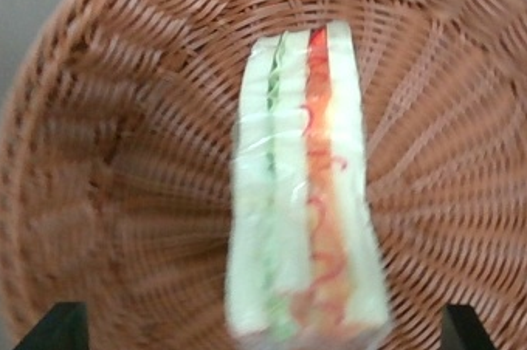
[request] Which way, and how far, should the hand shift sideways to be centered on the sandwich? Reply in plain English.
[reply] About 9 mm to the right.
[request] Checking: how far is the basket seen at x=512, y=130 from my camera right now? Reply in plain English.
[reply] Roughly 298 mm.
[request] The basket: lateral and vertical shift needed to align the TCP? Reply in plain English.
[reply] 111 mm to the right and 25 mm up in the gripper frame.
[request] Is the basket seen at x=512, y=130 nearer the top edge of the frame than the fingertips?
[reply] Yes.
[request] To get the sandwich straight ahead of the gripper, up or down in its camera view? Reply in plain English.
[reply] Should be up.
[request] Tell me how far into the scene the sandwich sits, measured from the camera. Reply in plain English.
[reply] 207 mm, roughly.
